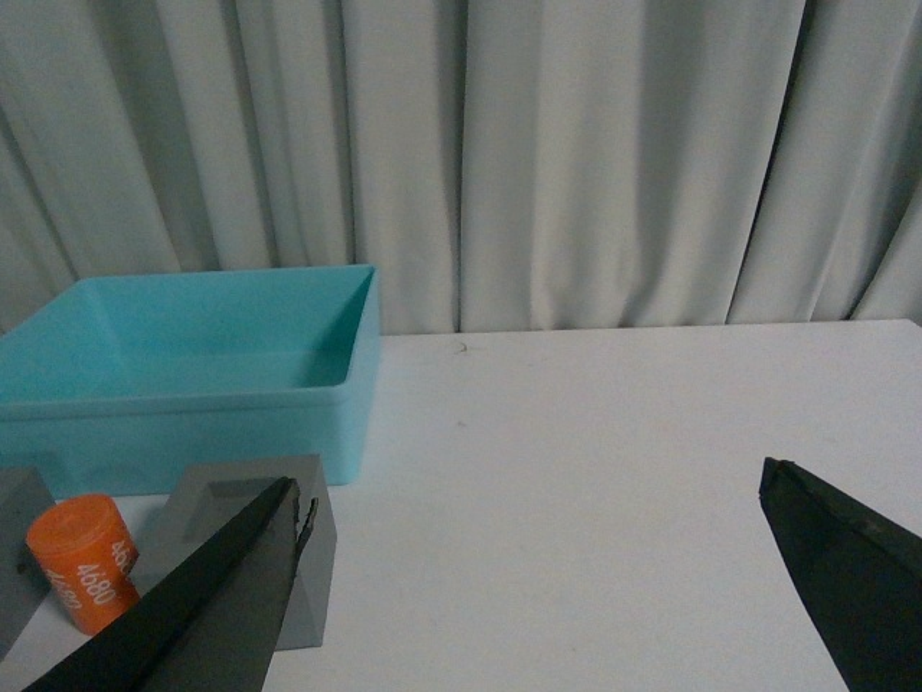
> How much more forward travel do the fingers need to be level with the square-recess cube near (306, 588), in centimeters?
Approx. 13.9cm.
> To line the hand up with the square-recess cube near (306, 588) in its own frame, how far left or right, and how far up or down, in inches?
In the end effector's frame, pointing the fingers straight at the square-recess cube near (306, 588) calls for a shift of 3.8in left and 8.3in down.
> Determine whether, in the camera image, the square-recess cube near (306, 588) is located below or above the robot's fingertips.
The square-recess cube near (306, 588) appears below the robot's fingertips in the camera image.
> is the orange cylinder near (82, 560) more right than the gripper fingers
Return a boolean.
false
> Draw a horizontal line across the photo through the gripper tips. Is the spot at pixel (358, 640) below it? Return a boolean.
True.
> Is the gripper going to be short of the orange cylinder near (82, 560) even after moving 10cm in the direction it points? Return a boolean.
true
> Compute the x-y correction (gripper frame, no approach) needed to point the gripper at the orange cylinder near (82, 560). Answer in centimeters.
The alignment correction needed for the orange cylinder near (82, 560) in gripper coordinates is 22.8cm left and 19.9cm down.
